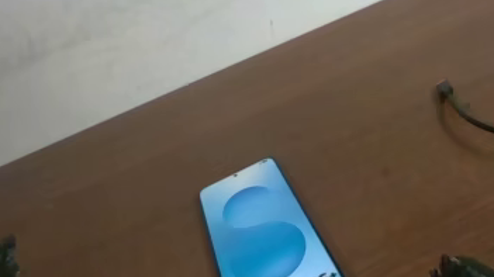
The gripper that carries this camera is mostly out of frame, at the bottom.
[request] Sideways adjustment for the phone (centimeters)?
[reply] Right: 3.0cm.
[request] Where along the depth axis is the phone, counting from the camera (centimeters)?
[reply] 30.1cm.
